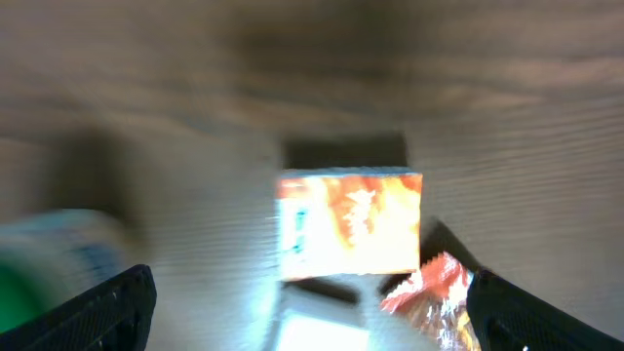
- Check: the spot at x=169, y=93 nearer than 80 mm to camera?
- No.
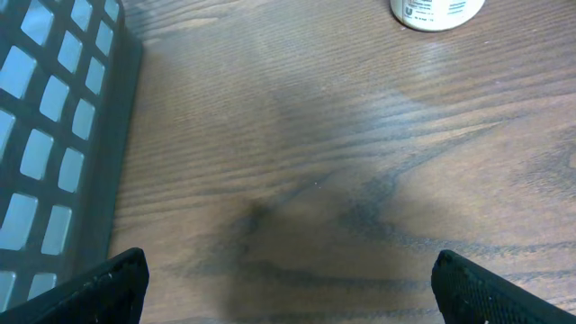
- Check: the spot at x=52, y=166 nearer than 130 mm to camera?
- No.
